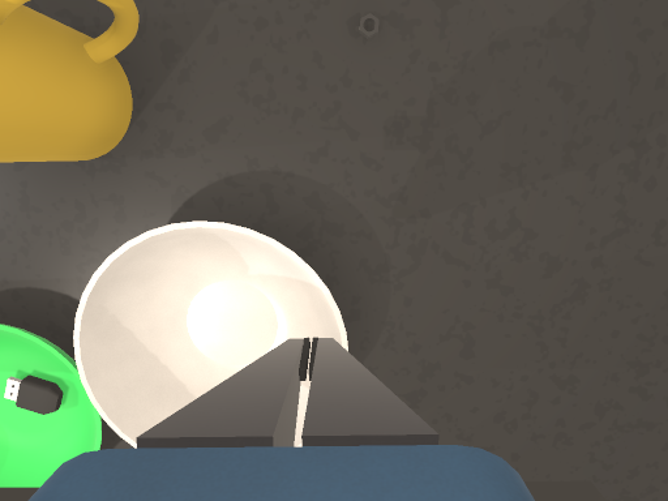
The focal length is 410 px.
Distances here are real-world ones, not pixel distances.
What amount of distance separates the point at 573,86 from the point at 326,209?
0.492 ft

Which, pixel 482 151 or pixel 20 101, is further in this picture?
pixel 482 151

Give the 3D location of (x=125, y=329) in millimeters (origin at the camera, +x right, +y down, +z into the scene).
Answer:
(-119, 45, 236)

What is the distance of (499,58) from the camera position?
22.2 centimetres

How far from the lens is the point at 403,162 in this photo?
9.24 inches

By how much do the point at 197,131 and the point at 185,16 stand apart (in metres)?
0.06

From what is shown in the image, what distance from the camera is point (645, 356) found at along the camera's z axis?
0.26 metres

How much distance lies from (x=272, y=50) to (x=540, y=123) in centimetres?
15.3

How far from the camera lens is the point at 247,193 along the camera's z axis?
0.787 feet

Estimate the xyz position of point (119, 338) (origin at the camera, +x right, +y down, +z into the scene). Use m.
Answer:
(-0.121, 0.050, 0.234)

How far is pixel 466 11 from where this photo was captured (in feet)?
0.71

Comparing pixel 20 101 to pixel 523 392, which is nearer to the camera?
pixel 20 101

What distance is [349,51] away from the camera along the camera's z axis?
22.2 centimetres

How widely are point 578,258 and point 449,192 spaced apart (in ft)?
0.29

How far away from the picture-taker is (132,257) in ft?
0.70

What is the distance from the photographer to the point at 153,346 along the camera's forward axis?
24.9 cm

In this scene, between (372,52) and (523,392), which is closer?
(372,52)
